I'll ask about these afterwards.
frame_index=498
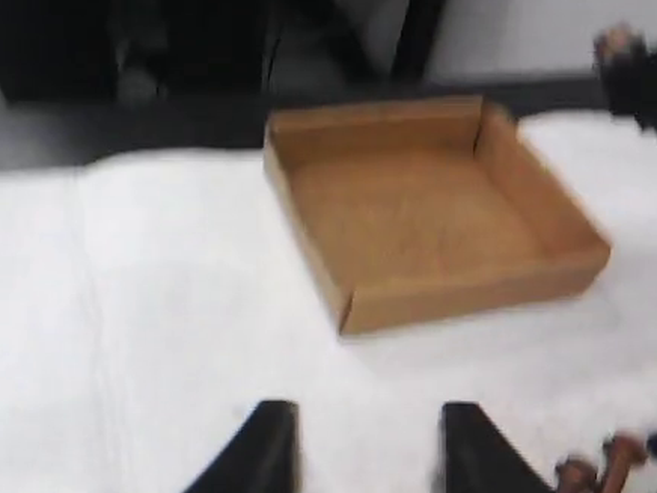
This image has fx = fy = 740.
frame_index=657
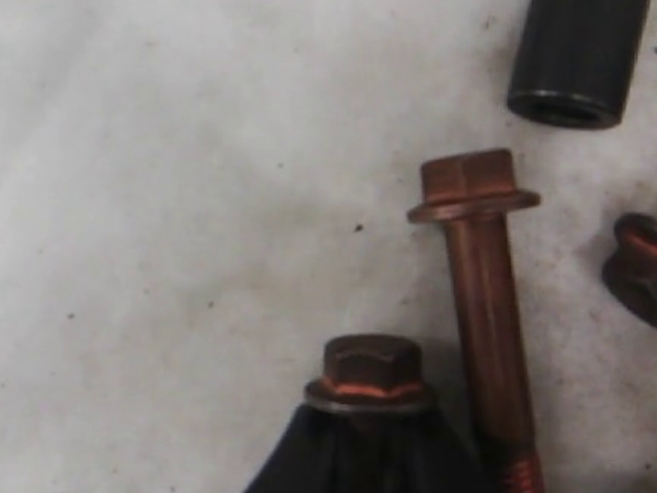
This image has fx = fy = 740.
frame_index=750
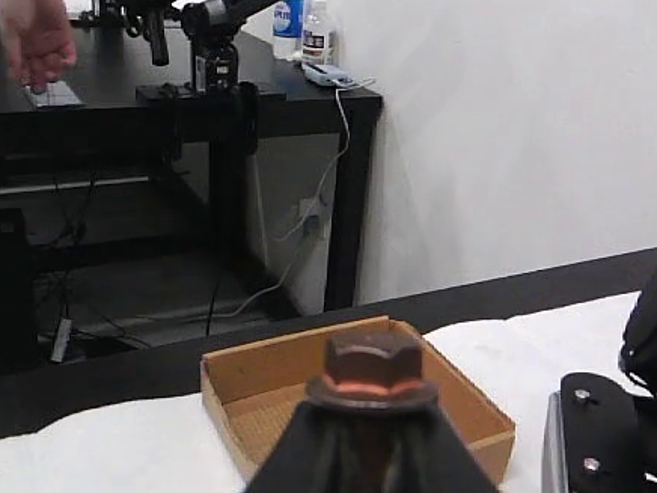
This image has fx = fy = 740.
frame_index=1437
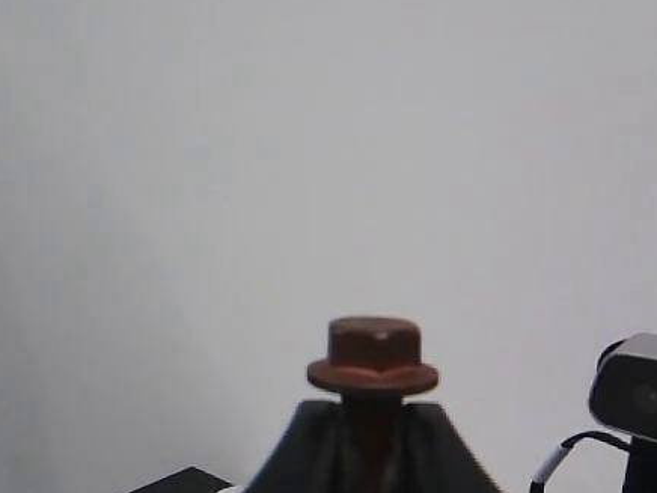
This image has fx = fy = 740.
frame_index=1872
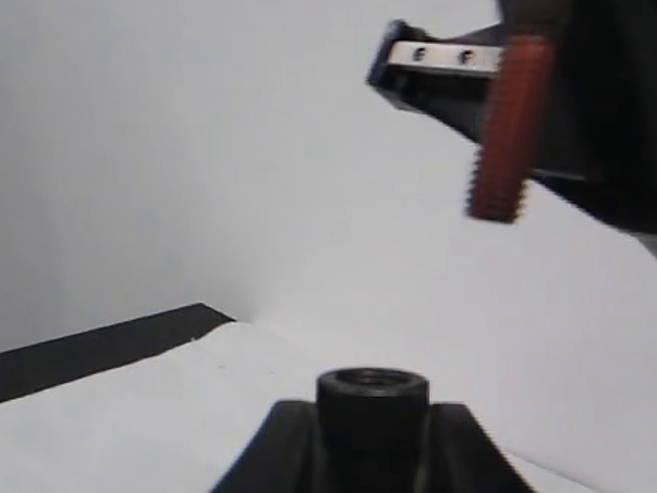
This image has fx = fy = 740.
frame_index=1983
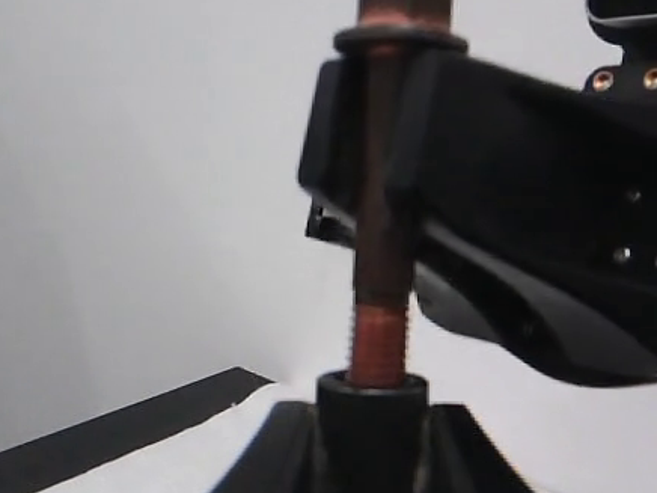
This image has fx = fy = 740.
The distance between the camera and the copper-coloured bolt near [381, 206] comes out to 4.2 in.
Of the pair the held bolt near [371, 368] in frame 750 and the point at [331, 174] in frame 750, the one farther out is the point at [331, 174] in frame 750.
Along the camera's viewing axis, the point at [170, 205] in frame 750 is 99.4 in out.
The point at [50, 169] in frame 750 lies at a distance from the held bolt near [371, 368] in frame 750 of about 105.8 in.
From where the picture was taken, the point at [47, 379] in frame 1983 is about 43.3 in away.
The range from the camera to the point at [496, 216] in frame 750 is 46.8 in.
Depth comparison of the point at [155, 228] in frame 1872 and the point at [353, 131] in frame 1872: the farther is the point at [155, 228] in frame 1872.
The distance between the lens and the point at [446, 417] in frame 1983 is 4.2 in.
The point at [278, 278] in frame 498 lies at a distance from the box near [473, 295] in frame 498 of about 4.2 in.
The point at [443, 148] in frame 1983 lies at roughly 4.0 in from the camera.
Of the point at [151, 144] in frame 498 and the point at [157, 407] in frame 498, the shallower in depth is the point at [157, 407] in frame 498.
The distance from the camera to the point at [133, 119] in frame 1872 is 35.4 in.
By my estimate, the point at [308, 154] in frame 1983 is 4.5 in from the camera.
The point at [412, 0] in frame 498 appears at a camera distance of 58.1 in.
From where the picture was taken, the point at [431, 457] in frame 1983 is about 4.1 in away.
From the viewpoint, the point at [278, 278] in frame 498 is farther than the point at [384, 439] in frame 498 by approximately 2.5 in.
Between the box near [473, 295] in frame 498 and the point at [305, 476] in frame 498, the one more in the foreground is the point at [305, 476] in frame 498.
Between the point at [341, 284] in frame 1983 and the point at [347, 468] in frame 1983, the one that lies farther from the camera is the point at [341, 284] in frame 1983.
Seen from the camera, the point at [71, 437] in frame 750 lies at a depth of 19.1 in.
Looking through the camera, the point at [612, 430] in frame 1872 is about 26.7 in away.
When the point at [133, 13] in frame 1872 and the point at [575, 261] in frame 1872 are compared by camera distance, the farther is the point at [133, 13] in frame 1872.
